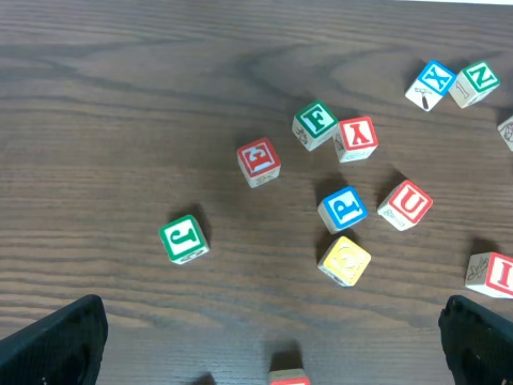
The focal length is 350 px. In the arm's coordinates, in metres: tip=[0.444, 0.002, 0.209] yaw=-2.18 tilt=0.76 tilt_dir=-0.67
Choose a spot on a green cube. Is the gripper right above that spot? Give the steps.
Green cube: at (181, 234)
Spot straight below the gripper: (254, 305)
Gap right in the image ~ -0.061 m
Gap up in the image ~ 0.055 m
Image right, in the arm's axes = (cos(yaw), sin(yaw)) = (cos(-2.18), sin(-2.18)) = (-0.572, -0.820)
Image up, in the arm's axes = (-sin(yaw), cos(yaw)) = (0.820, -0.572)
Move = gap right * image right + gap up * image up = -0.061 * (-0.572, -0.820) + 0.055 * (0.820, -0.572) = (0.080, 0.019) m
Goal = tip + move = (0.444, 0.002) + (0.080, 0.019) = (0.524, 0.021) m
Distance to move = sqrt(0.080**2 + 0.019**2) = 0.082 m
Lined up (within 0.02 m)? 0.082 >= 0.02, so no
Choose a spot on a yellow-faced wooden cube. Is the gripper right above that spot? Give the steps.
Yellow-faced wooden cube: at (345, 260)
Spot straight below the gripper: (254, 305)
Gap right in the image ~ 0.072 m
Gap up in the image ~ 0.036 m
Image right, in the arm's axes = (cos(yaw), sin(yaw)) = (cos(-2.18), sin(-2.18)) = (-0.572, -0.820)
Image up, in the arm's axes = (-sin(yaw), cos(yaw)) = (0.820, -0.572)
Move = gap right * image right + gap up * image up = 0.072 * (-0.572, -0.820) + 0.036 * (0.820, -0.572) = (-0.012, -0.080) m
Goal = tip + move = (0.444, 0.002) + (-0.012, -0.080) = (0.432, -0.078) m
Distance to move = sqrt((-0.012)**2 + (-0.080)**2) = 0.081 m
Lined up (within 0.02 m)? 0.081 >= 0.02, so no
